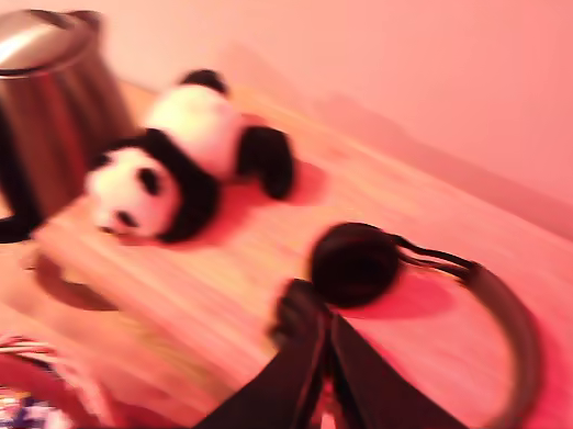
Okay, point 244,87 versus point 164,188: which one's closer to the camera?
A: point 164,188
B: point 244,87
A: point 164,188

i need the depth for point 379,368
A: 6.5 cm
B: 9.8 cm
B: 9.8 cm

Is point 52,66 less than 30 cm from the camera?
A: No
B: Yes
A: No

What depth does the camera see point 268,150 at?
A: 45.4 cm
B: 9.7 cm
C: 4.5 cm
D: 20.9 cm
A: 45.4 cm

So is point 107,203 further from the camera than 20 cm, would you say?
A: Yes
B: No
A: Yes

depth from camera for point 159,381
A: 23.7 cm
B: 49.1 cm
C: 101.9 cm
B: 49.1 cm

